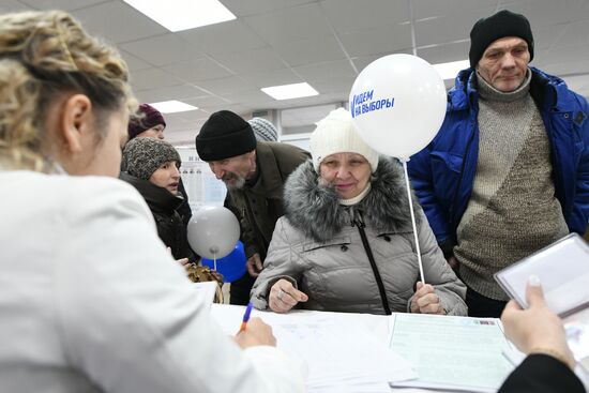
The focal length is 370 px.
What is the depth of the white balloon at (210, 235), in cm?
194.7
